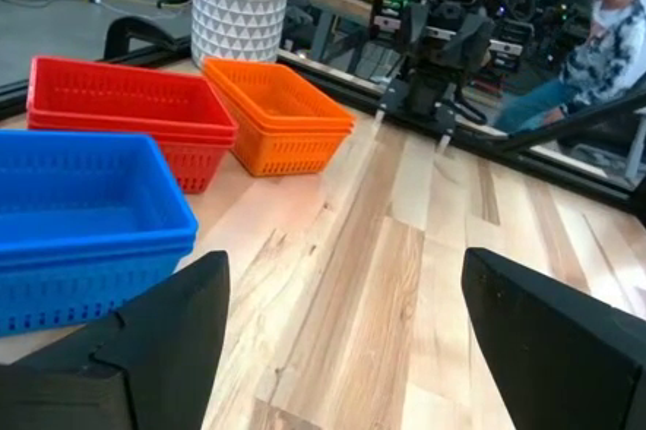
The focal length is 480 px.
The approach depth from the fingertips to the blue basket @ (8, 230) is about 176 mm.
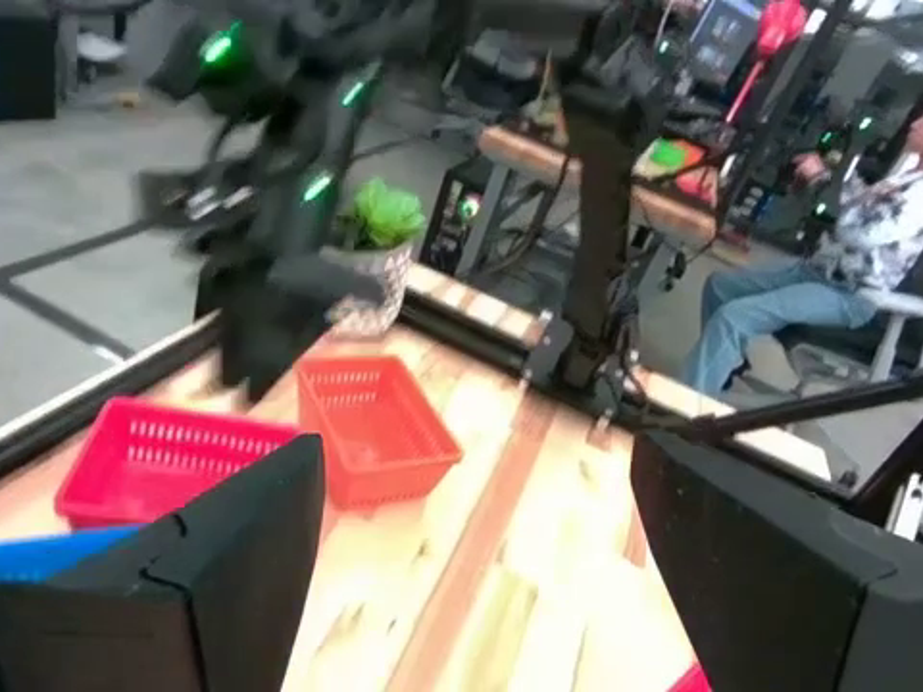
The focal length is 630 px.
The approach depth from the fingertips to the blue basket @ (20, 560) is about 201 mm.
